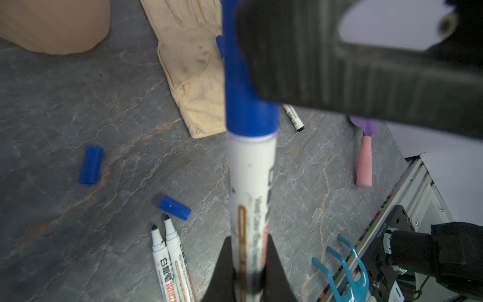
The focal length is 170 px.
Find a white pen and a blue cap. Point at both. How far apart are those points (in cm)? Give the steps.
White pen: at (160, 251), depth ≈ 17.0 cm
Blue cap: at (170, 205), depth ≈ 18.4 cm
Difference across the image ≈ 3.8 cm
Depth difference = 18.4 - 17.0 = 1.4 cm
Total distance = √(difference across the image² + depth difference²) = √(3.8² + 1.4²) = 4.0 cm
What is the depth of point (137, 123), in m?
0.20
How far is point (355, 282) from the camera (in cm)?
25.2
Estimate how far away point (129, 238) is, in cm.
17.2
